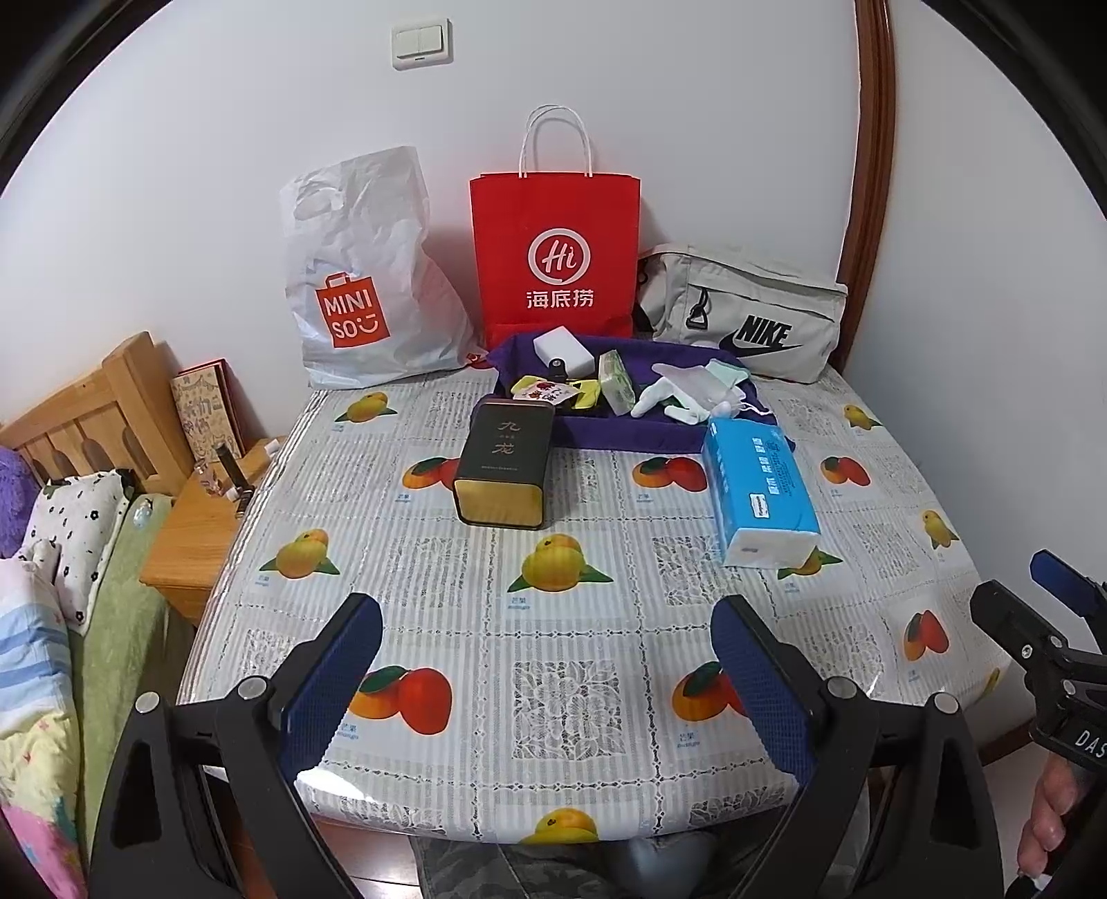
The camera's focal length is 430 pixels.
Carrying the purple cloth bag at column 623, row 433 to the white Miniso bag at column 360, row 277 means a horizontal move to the left in the frame.
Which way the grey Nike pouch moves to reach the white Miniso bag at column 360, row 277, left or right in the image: left.
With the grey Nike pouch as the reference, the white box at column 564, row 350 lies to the left in the picture.
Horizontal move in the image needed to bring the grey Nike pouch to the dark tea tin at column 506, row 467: left.
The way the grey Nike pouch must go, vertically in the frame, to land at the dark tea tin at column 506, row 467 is down.
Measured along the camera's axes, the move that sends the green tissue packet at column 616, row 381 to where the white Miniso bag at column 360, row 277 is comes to 31 centimetres to the left, 13 centimetres up and 5 centimetres back.
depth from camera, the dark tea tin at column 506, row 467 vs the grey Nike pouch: closer
